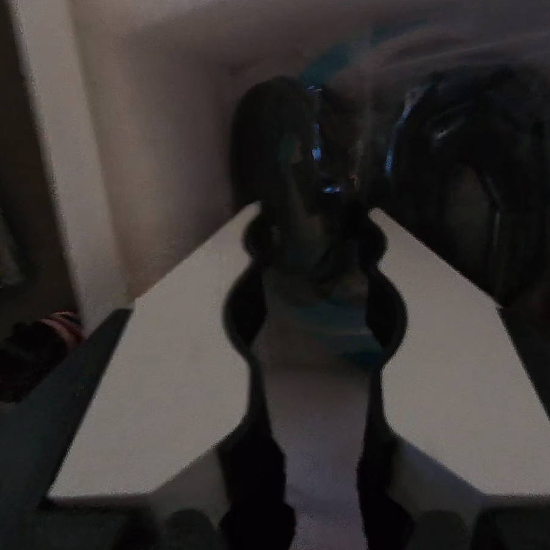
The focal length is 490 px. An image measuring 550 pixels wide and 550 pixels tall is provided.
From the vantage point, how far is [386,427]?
71 mm

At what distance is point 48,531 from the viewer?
0.208 feet

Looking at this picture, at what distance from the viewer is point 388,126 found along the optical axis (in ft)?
0.432

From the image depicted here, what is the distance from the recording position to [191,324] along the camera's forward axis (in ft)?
0.305

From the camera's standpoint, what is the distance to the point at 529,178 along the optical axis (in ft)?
0.380

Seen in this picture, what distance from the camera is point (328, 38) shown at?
0.497 ft

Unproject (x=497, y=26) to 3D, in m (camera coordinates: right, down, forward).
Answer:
(0.060, -0.066, 0.123)

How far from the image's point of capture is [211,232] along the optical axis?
0.165 m

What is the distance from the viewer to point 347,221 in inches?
5.48

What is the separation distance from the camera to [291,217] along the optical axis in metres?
0.143
